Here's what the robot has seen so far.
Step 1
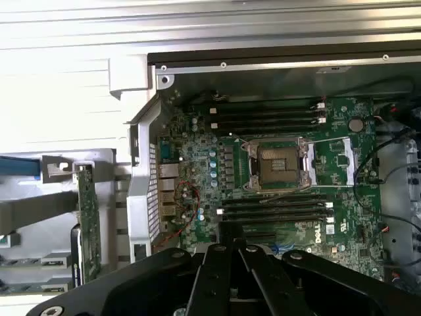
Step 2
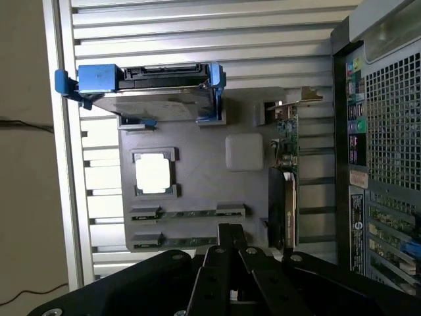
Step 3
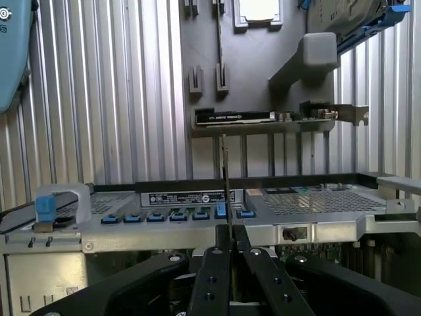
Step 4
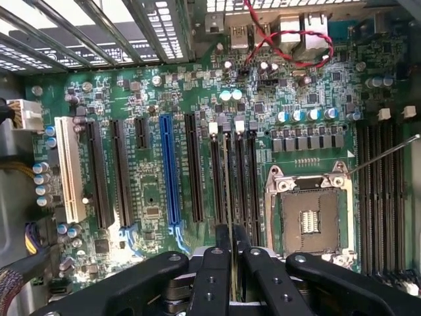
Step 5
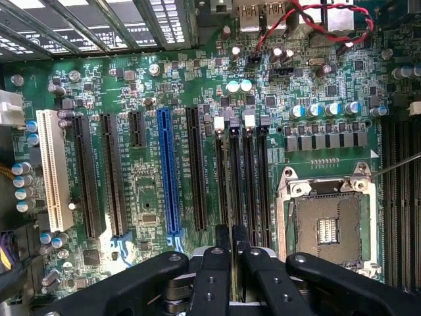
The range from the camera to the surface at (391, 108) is 0.192 m.
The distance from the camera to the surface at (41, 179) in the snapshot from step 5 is 0.194 m.
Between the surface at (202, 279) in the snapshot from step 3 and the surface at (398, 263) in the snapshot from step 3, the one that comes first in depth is the surface at (202, 279) in the snapshot from step 3.
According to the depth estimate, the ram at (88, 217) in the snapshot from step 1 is 0.321 m from the camera.
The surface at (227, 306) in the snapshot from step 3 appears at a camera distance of 0.072 m.
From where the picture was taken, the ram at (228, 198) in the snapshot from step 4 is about 0.215 m away.
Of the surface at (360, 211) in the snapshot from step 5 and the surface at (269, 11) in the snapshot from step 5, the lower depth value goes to the surface at (269, 11) in the snapshot from step 5.
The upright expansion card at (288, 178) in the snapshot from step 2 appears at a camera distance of 0.261 m.
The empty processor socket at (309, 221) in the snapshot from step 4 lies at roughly 0.225 m from the camera.
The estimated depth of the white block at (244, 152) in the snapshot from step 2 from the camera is 0.195 m.
